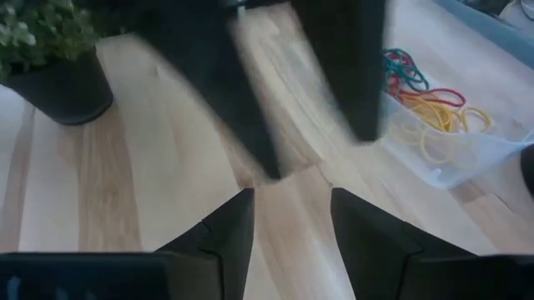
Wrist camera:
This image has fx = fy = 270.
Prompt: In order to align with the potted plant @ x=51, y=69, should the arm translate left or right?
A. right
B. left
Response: B. left

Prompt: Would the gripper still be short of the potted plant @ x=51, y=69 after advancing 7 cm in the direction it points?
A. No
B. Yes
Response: B. Yes

